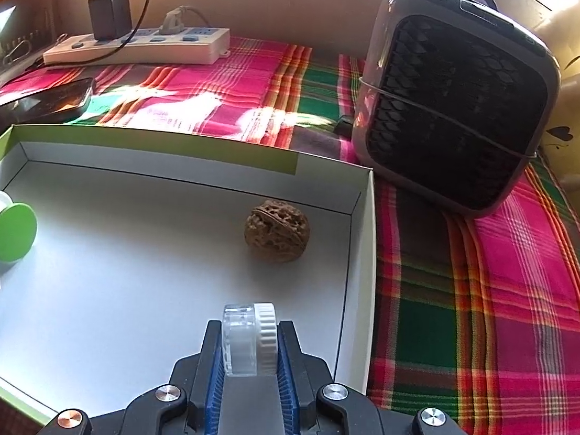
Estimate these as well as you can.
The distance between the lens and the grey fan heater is 13.3 cm.
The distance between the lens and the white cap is 10.5 cm.
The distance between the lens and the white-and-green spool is 13.4 cm.
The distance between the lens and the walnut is 14.2 cm.
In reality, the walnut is 3.0 cm wide.
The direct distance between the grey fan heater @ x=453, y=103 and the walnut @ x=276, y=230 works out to 12.0 cm.
